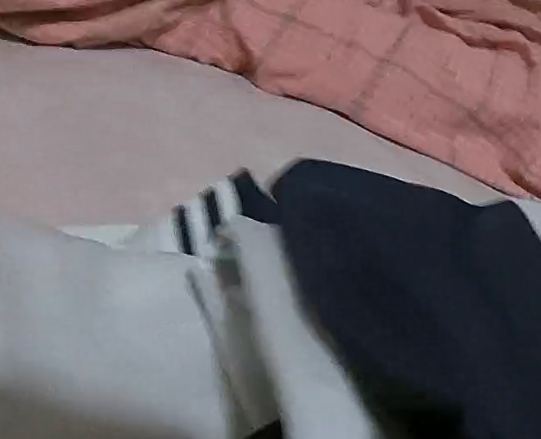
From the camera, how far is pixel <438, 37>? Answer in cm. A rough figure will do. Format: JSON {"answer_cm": 52}
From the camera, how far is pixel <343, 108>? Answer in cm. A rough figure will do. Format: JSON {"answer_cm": 48}
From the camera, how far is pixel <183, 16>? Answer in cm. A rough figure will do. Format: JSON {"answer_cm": 47}
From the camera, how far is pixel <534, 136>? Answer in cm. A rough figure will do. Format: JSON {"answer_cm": 52}
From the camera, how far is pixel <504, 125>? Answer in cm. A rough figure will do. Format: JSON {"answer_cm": 51}
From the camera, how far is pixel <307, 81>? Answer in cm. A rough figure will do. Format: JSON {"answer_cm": 49}
